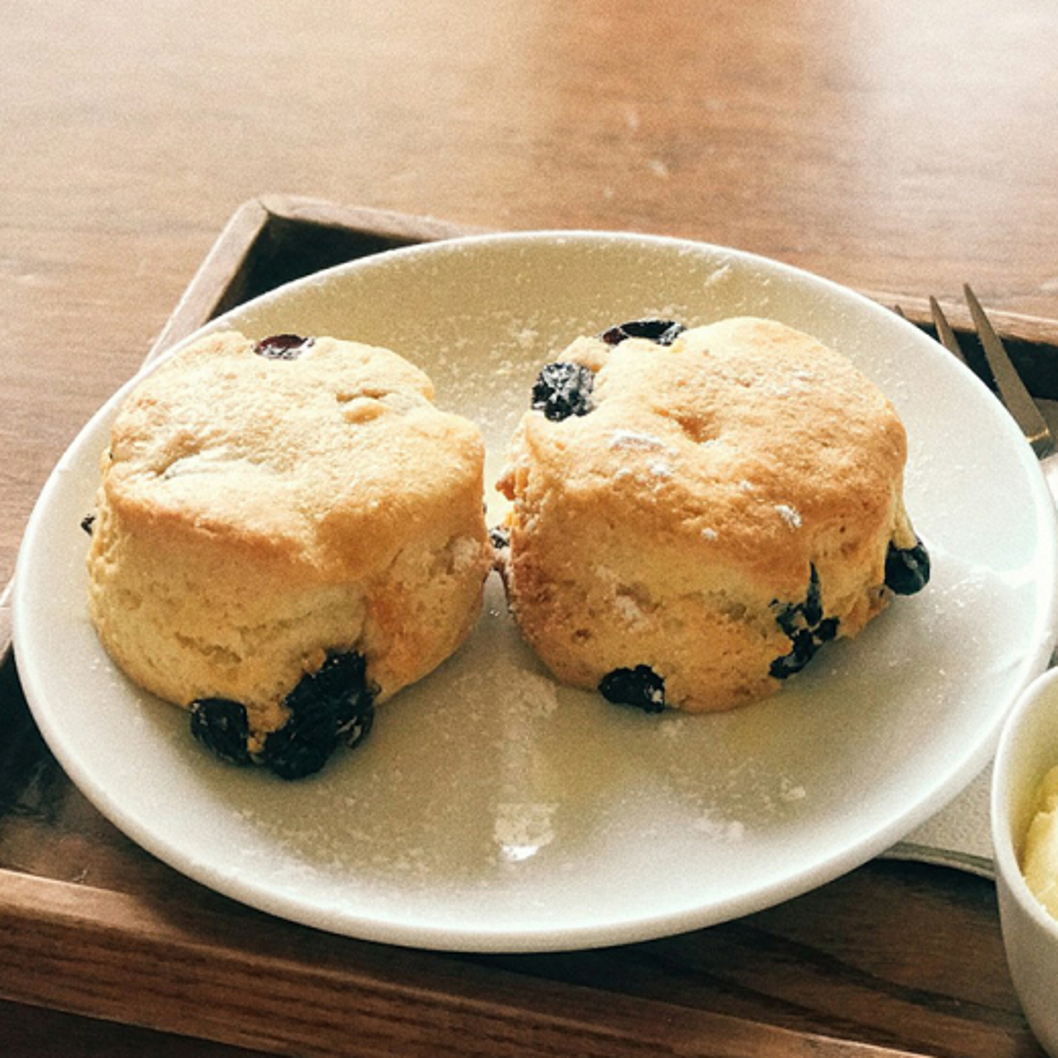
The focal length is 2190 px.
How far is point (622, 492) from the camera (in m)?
0.34
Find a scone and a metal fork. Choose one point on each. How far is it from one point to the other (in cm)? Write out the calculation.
Scone: pixel (284, 541), depth ≈ 32.9 cm
Metal fork: pixel (999, 372), depth ≈ 41.8 cm
Gap across the image ≈ 13.0 cm
Depth gap = 41.8 − 32.9 = 8.9 cm
Distance = √(gap across the image² + depth gap²) = √(13.0² + 8.9²) = 15.8 cm
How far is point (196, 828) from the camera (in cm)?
32.9
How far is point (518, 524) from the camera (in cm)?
35.9
